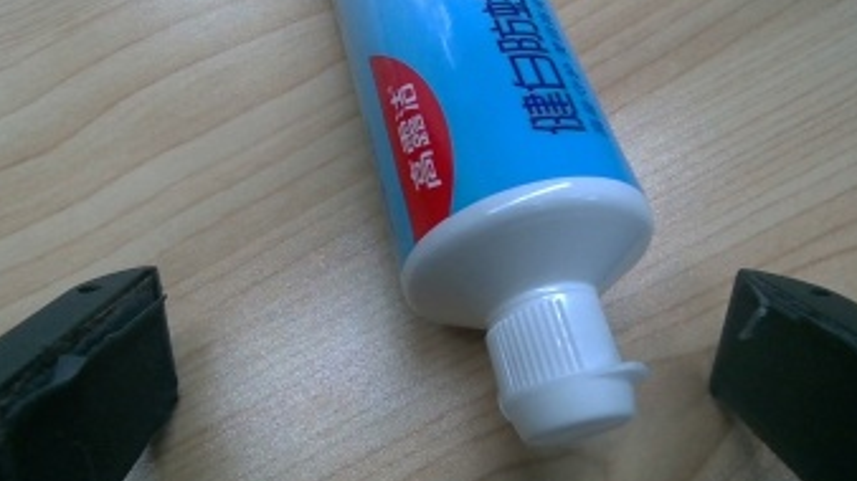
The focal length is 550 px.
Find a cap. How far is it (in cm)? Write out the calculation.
Position in the image: (566, 381)
Edge pixels: (534, 291), (592, 435)
Span in pixels = sqrt((592 - 534)**2 + (435 - 291)**2) = 155 px
Actual span ~ 2.0 cm
Distance = focal length * actual span / span in pixels = 550 * 2.0 / 155 = 7.1 cm
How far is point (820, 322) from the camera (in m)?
0.065
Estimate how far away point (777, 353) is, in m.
0.071
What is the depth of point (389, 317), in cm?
10.1
